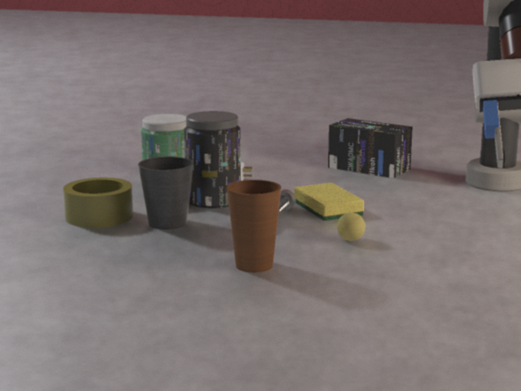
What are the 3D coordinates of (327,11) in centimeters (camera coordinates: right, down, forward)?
(29.4, -80.3, 402.4)

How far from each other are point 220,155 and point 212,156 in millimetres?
11

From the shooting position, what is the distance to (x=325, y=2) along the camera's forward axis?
158.13 inches

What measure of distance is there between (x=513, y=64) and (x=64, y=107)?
51.66 inches

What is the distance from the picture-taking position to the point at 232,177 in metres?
1.432

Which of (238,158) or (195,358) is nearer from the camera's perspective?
(195,358)

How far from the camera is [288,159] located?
68.09 inches

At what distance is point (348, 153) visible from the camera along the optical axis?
5.375ft

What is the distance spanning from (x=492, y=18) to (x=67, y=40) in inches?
95.67

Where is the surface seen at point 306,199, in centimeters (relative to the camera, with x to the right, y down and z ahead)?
(7.1, 0.7, 142.5)

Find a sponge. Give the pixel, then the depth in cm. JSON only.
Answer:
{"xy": [328, 200], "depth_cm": 139.3}

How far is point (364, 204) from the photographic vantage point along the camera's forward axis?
145.6 centimetres

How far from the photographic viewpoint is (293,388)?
89.0cm

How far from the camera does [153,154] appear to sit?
1.599 metres

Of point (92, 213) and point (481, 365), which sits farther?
point (92, 213)

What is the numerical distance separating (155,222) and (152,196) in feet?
0.136

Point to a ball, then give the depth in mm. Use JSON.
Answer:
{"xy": [351, 226], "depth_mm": 1272}

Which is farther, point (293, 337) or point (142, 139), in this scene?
point (142, 139)

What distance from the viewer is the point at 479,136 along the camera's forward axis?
190.6 centimetres
